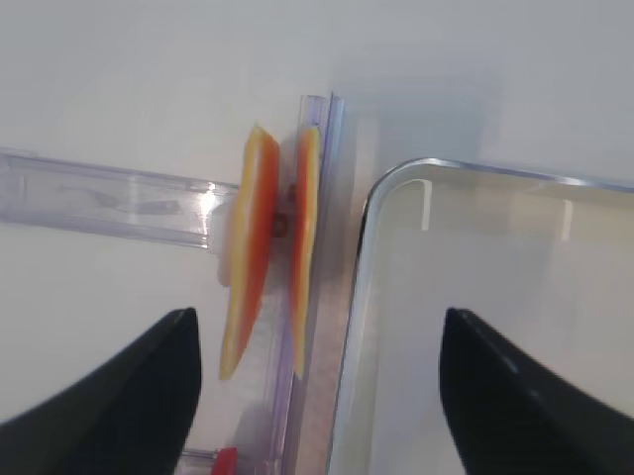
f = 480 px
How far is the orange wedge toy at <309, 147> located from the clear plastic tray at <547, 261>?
~0.16 metres
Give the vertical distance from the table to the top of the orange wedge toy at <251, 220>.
~0.10 metres
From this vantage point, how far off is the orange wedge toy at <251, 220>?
~0.16 metres
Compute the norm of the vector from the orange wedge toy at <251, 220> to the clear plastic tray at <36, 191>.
~0.16 metres
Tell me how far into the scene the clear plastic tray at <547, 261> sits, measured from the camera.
~0.26 metres
